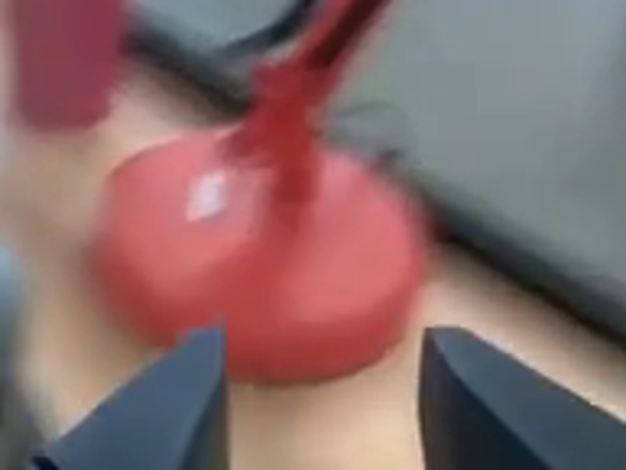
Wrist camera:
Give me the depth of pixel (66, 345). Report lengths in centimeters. 42.0 centimeters.
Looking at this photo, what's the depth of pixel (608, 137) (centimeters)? 224.7 centimeters.
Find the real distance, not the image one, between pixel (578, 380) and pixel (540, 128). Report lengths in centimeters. 185.4 centimeters.
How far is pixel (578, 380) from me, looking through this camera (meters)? 0.450 meters.
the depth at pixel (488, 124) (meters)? 2.217 meters.
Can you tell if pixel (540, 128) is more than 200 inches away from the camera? No.
